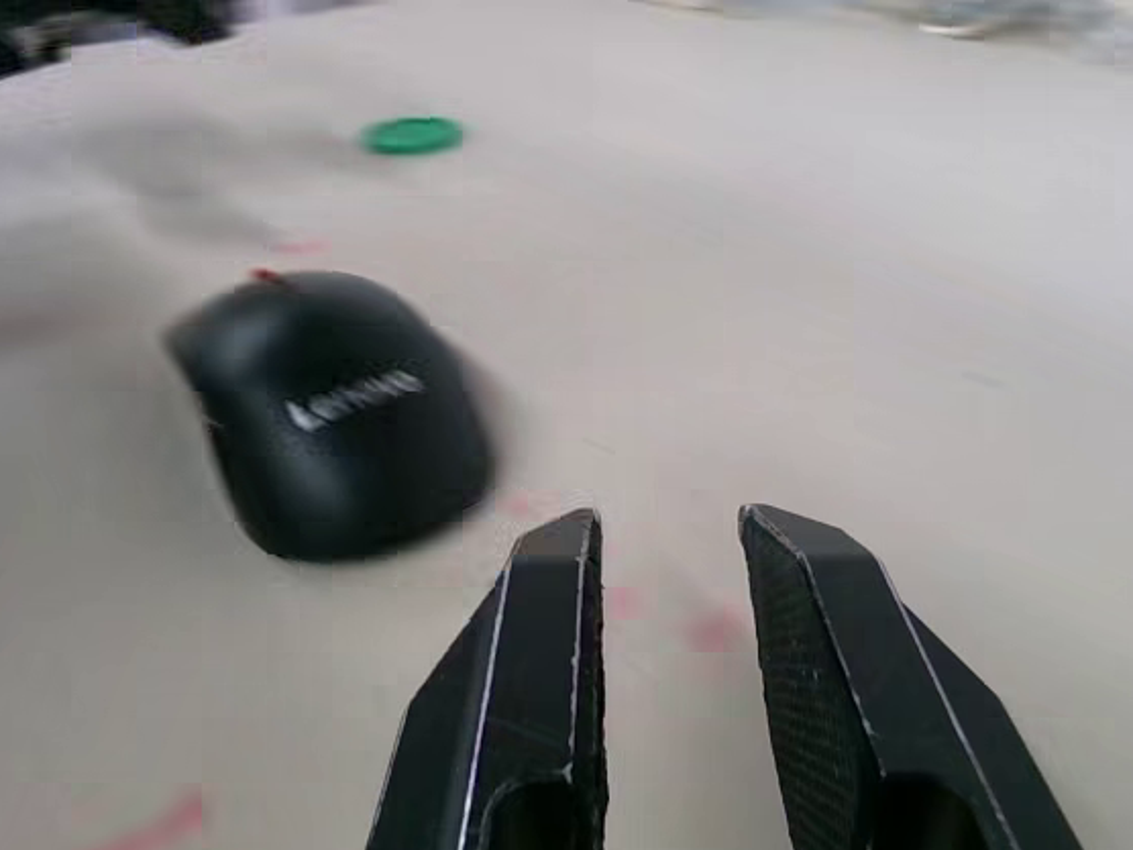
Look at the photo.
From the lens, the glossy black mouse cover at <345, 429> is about 0.17 m away.
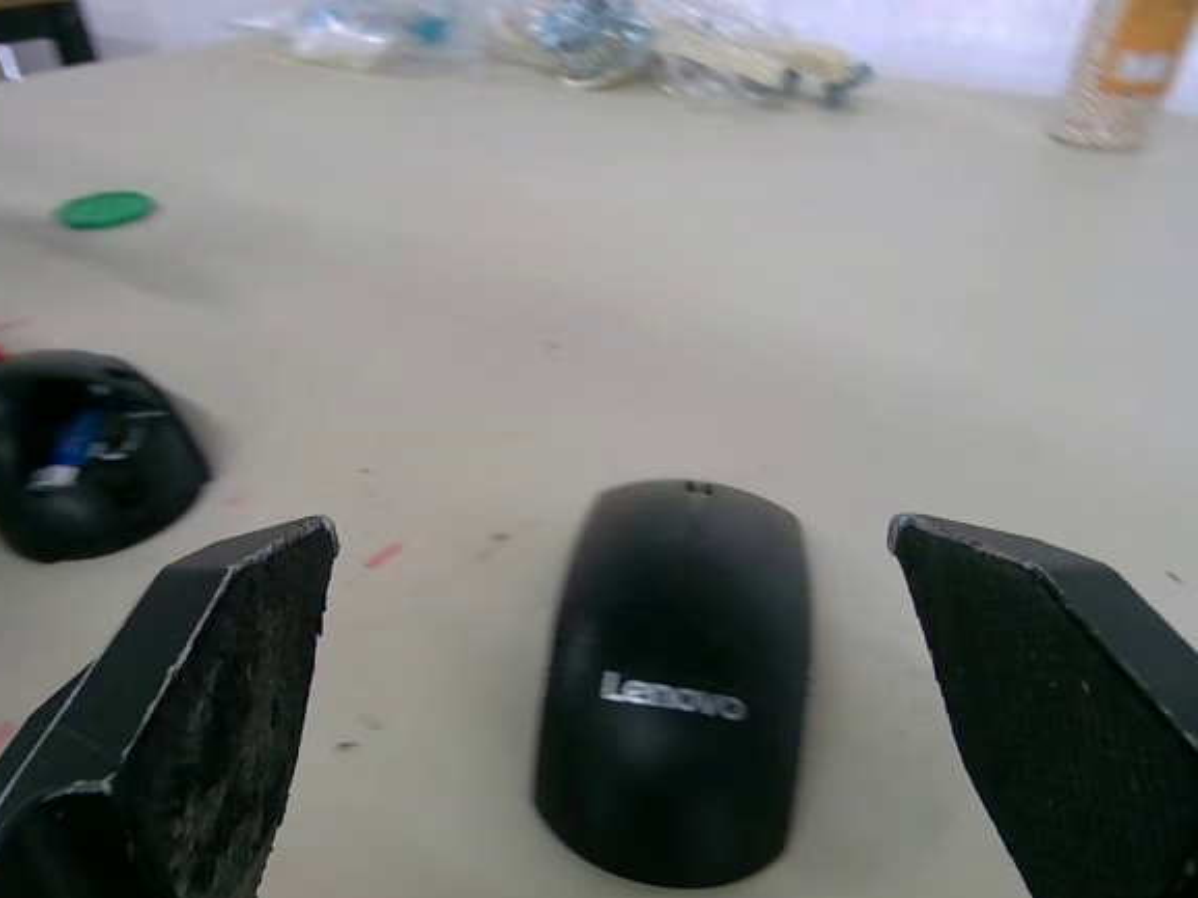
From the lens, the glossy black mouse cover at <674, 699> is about 0.16 m away.
